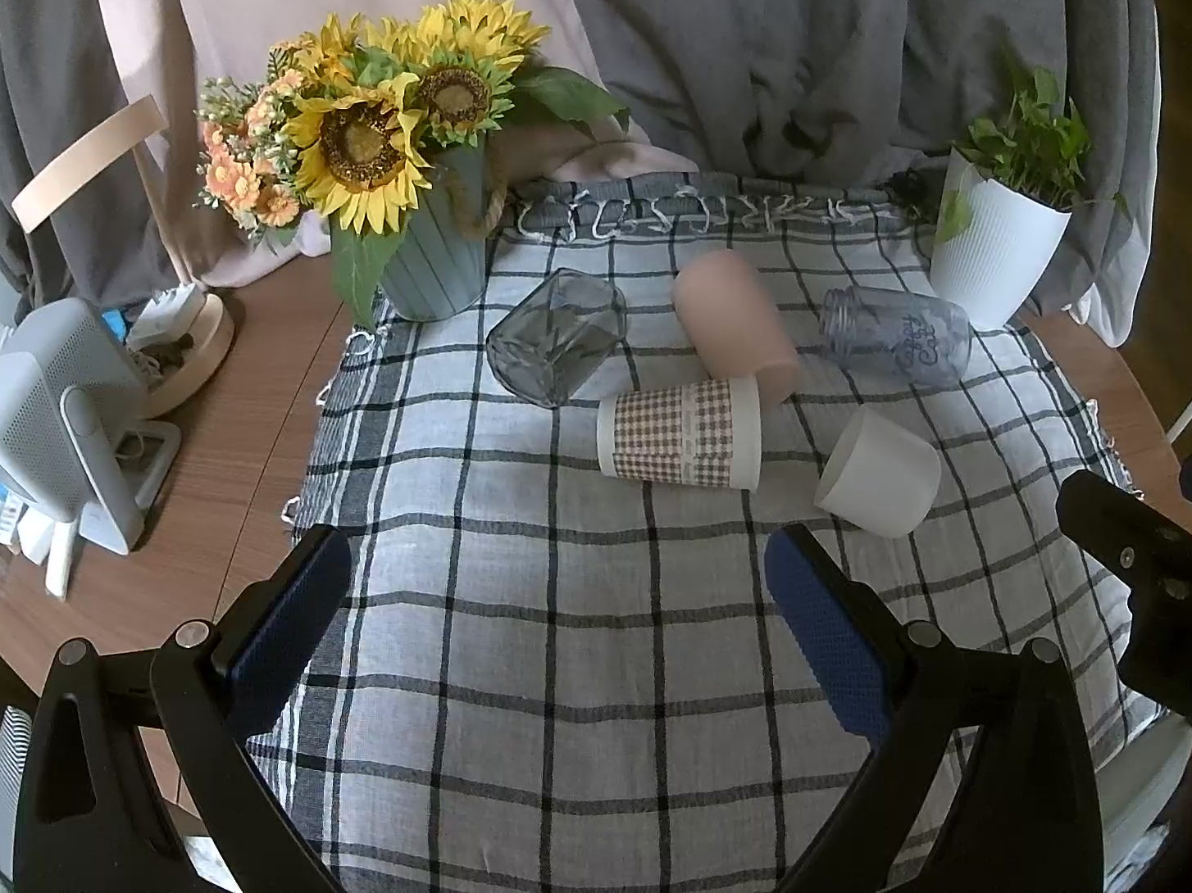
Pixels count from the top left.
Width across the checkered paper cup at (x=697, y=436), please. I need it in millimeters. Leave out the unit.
56

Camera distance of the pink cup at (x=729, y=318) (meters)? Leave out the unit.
0.327

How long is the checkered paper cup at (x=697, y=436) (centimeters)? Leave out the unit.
9.3

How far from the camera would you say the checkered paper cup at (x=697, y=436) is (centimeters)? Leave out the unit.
26.8

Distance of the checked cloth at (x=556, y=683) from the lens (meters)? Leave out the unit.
0.234

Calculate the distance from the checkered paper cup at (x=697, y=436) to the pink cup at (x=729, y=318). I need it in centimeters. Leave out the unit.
10.2

